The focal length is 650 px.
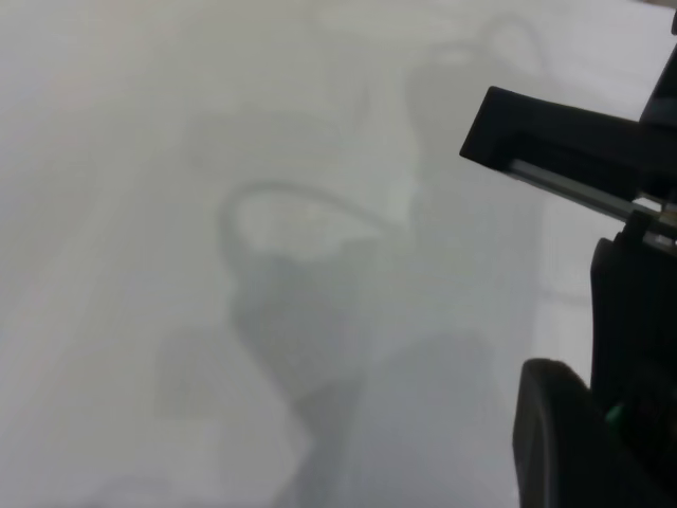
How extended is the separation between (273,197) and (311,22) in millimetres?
104

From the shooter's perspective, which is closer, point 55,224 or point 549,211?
point 55,224

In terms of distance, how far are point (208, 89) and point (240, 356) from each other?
0.115 metres

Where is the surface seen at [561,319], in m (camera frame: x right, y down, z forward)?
(0.085, 0.023, 0.258)

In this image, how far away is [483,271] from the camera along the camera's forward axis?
26.1cm

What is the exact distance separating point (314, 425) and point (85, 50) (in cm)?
17.4

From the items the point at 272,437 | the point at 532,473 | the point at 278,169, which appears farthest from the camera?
the point at 278,169

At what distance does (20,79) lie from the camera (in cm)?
24.6

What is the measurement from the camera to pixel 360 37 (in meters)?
0.314

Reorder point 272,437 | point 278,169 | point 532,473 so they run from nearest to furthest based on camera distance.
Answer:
point 532,473
point 272,437
point 278,169

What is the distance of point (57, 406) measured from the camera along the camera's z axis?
0.197m

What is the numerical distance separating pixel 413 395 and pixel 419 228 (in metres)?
0.076

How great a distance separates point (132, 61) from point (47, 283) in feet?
0.337

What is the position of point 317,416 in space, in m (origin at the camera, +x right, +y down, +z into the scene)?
(-0.009, 0.050, 0.209)

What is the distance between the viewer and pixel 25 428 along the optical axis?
0.630ft

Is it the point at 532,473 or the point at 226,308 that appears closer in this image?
the point at 532,473

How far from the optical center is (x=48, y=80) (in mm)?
249

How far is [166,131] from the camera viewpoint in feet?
0.825

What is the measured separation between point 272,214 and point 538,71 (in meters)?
0.179

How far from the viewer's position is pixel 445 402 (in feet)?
0.720

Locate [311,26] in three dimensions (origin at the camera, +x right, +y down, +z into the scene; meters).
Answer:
(-0.016, -0.110, 0.305)

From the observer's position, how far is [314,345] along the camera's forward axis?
0.224m
